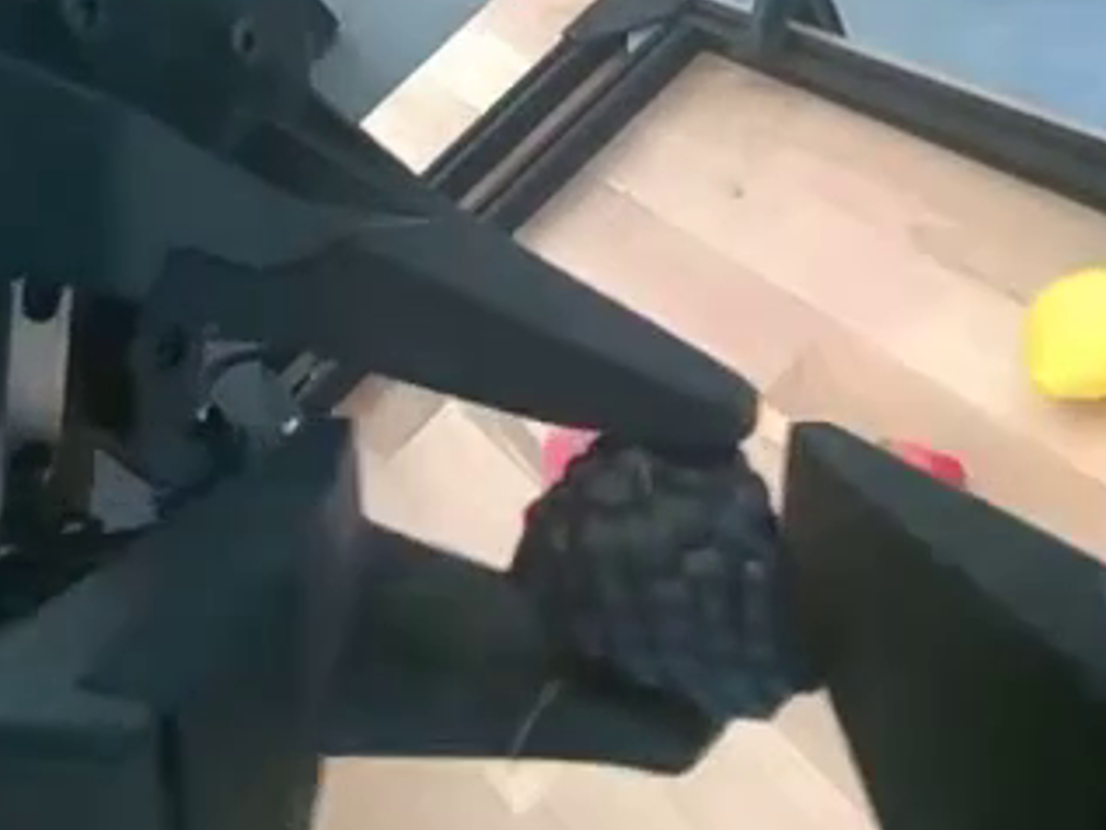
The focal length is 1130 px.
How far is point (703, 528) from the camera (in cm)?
10.4
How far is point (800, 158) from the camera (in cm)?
56.9
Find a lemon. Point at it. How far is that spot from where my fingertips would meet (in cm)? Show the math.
Where the fingertips would meet: at (593, 487), depth ~ 10.9 cm
Lemon: at (1093, 315), depth ~ 40.2 cm
Ahead = object depth - fingertip depth = 40.2 - 10.9 = 29.3 cm
Right of the fingertips ~ 20.8 cm
Down from the fingertips ~ -1.1 cm
Distance = sqrt(ahead**2 + right**2 + down**2) = sqrt(29.3**2 + 20.8**2 + (-1.1)**2) = 35.9 cm
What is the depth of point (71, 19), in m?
0.114
